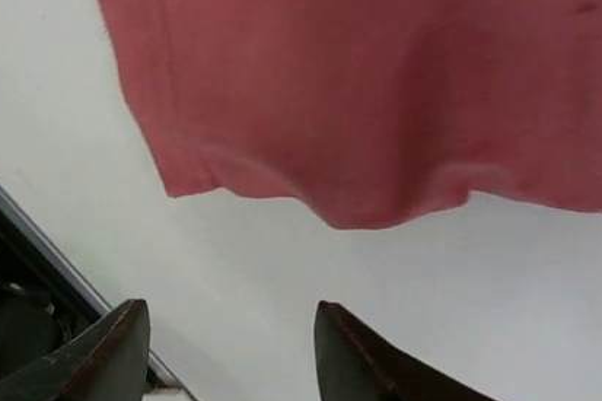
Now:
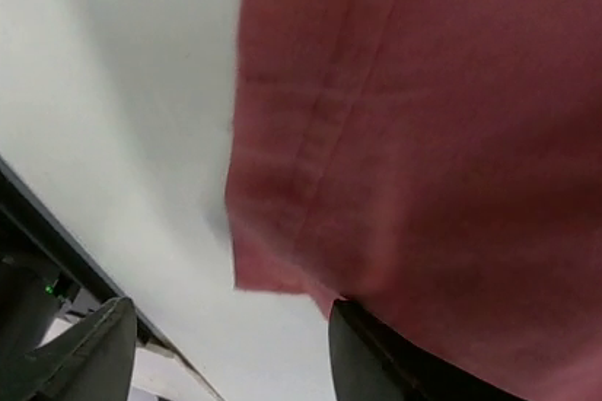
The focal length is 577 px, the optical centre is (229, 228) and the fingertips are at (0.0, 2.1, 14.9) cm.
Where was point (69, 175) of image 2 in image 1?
[34, 163]
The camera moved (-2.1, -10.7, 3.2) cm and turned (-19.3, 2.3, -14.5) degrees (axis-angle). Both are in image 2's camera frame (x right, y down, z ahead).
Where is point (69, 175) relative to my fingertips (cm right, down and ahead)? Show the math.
Match in image 1: (34, 163)
Lens distortion: small
Corrected for the turn = (34, 163) rotated by (19.3, -2.3, 14.5) degrees = (35, -110)
Shift in y = -110 - 175 = -285 px
Pixels from centre = -110 - 228 = -338 px
Depth = (focal length * move down - pixels from centre * move ahead) / shift = (577 * (-10.7) - (-338) * 3.2) / (-285) = (-6173.9 - (-1081.6)) / (-285) = -5092.3 / (-285) = 17.9 cm
Right of the camera = (x - centre x) * depth / focal length = (69 - 229) * 17.9 / 577 = -5.0 cm
Down from the camera = (y - centre y) * depth / focal length = (175 - 228) * 17.9 / 577 = -1.6 cm
From the fingertips = (right, down, depth) - fingertips = (-5.0, -1.6, 17.9) - (0.0, 2.1, 14.9) = (-5.0, -3.7, 3.0) cm
Would the fingertips close on that exact spot? no
